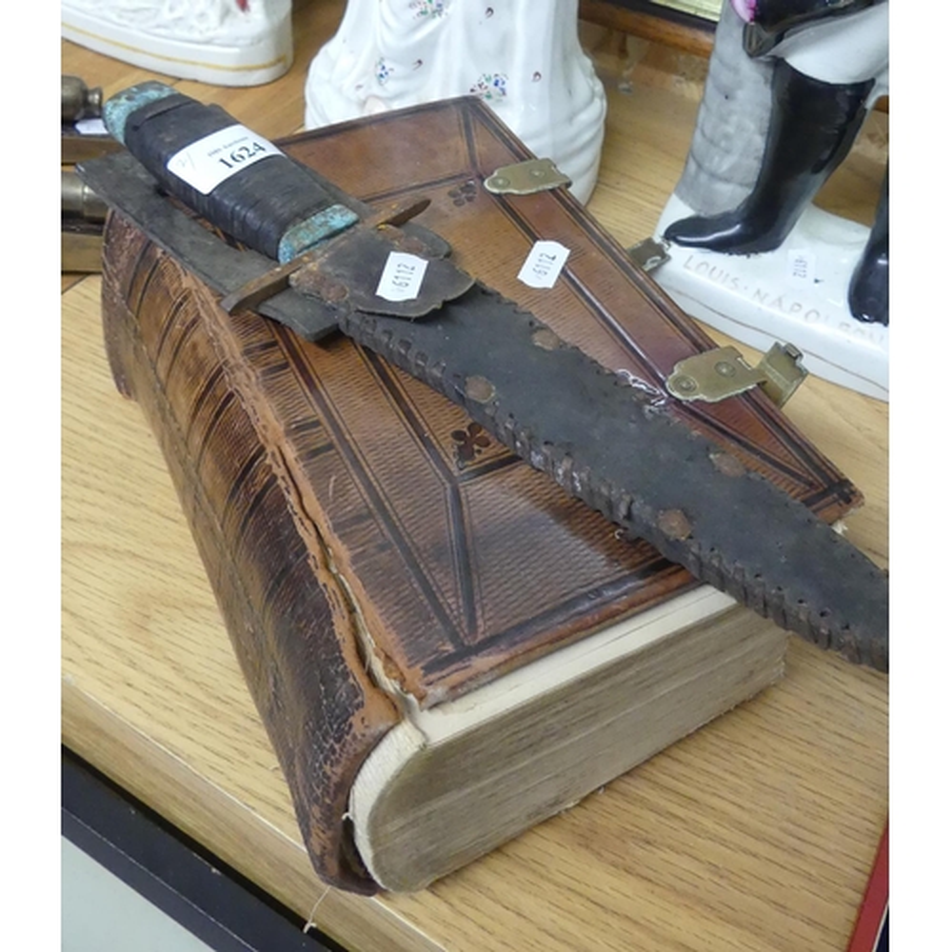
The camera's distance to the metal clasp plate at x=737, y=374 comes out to 21.7 inches.
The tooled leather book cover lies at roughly 20.3 inches from the camera.
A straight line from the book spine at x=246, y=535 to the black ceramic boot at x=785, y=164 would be 11.1 inches long.
